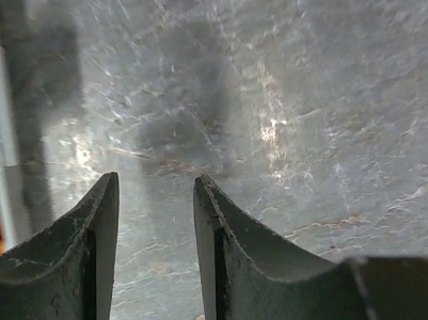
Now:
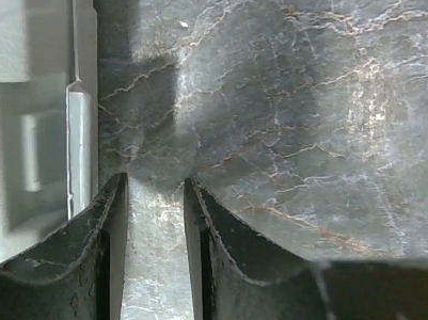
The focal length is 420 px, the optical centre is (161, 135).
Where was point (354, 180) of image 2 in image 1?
[176, 112]
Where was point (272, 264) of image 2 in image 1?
on the gripper
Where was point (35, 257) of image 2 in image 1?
on the gripper
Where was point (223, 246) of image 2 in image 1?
on the gripper
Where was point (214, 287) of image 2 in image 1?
on the gripper
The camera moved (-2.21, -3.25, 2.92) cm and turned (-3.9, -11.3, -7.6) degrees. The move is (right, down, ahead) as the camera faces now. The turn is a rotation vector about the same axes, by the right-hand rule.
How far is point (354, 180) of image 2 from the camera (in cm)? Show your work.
Same point in image 1: (176, 112)
Lens distortion: small
Corrected for the turn = (176, 112) rotated by (3.9, 11.3, 7.6) degrees = (266, 90)
Disparity in y = 90 − 180 = -90 px
Pixels from centre = 90 − 135 = -45 px
Depth = (focal length × move down − pixels from centre × move ahead) ÷ disparity = (420 × (-3.25) − (-45) × 2.92) ÷ (-90) = (-1365 − (-131.4)) ÷ (-90) = -1233.6 ÷ (-90) = 13.7 cm
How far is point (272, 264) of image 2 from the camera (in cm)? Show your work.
Same point in image 1: it moves with the camera, so can't triangulate
Depth by eye ≈ 7.4 cm
